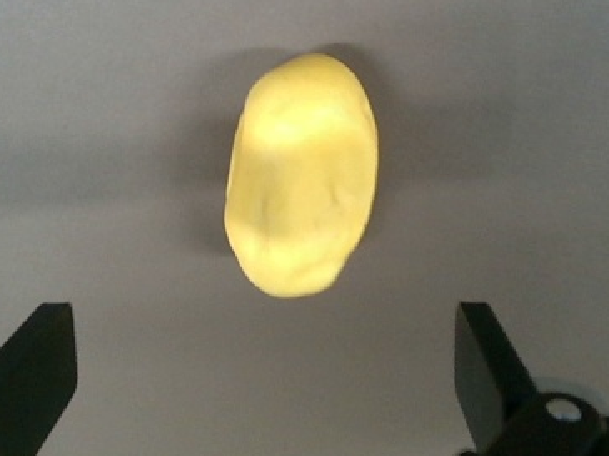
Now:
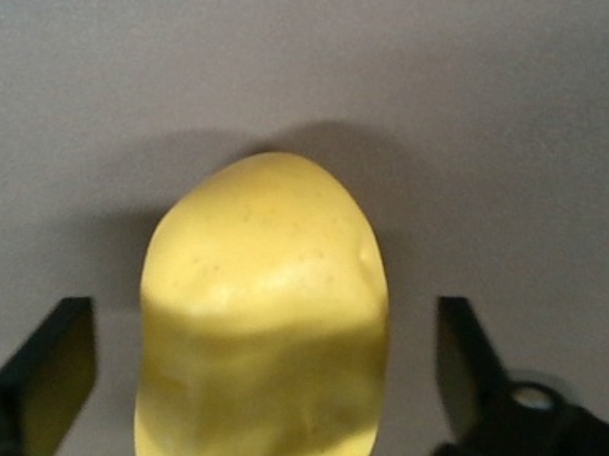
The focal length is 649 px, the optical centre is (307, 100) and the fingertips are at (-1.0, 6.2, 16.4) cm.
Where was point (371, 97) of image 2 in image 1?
[370, 31]
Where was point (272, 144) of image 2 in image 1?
[307, 52]
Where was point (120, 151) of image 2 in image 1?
[202, 63]
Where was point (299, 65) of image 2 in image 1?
[326, 11]
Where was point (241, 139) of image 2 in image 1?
[286, 53]
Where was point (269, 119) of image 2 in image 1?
[304, 41]
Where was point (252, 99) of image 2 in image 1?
[292, 30]
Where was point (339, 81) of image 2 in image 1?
[351, 21]
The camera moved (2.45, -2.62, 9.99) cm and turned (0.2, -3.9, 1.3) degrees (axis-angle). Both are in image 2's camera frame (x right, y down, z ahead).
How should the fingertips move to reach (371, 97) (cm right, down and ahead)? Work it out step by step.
Same point in image 1: (370, 31)
Lens distortion: small
Corrected for the turn = (370, 31) rotated by (-0.2, 3.9, -1.3) degrees = (413, 31)
Shift in y = 31 - 97 = -66 px
Pixels from centre = 31 - 100 = -69 px
Depth = (focal length × move down - pixels from centre × move ahead) / shift = (649 × (-2.62) - (-69) × 9.99) / (-66) = (-1700.38 - (-689.31)) / (-66) = -1011.07 / (-66) = 15.3 cm
Right of the camera = (x - centre x) × depth / focal length = (371 - 307) × 15.3 / 649 = 1.5 cm
Down from the camera = (y - centre y) × depth / focal length = (97 - 100) × 15.3 / 649 = -0.1 cm
From the fingertips = (right, down, depth) - fingertips = (1.5, -0.1, 15.3) - (-1.0, 6.2, 16.4) = (2.5, -6.3, -1.1) cm
Between the fingers? no
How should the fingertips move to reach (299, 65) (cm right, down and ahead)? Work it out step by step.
Same point in image 1: (326, 11)
Lens distortion: small
Corrected for the turn = (326, 11) rotated by (-0.2, 3.9, -1.3) degrees = (368, 12)
Shift in x = 368 - 299 = 69 px
Pixels from centre = 368 - 307 = 61 px
Depth = (focal length × move right - pixels from centre × move ahead) / shift = (649 × 2.45 - 61 × 9.99) / 69 = (1590.05 - 609.39) / 69 = 980.66 / 69 = 14.2 cm
Right of the camera = (x - centre x) × depth / focal length = (299 - 307) × 14.2 / 649 = -0.2 cm
Down from the camera = (y - centre y) × depth / focal length = (65 - 100) × 14.2 / 649 = -0.8 cm
From the fingertips = (right, down, depth) - fingertips = (-0.2, -0.8, 14.2) - (-1.0, 6.2, 16.4) = (0.8, -7.0, -2.2) cm
Between the fingers? no
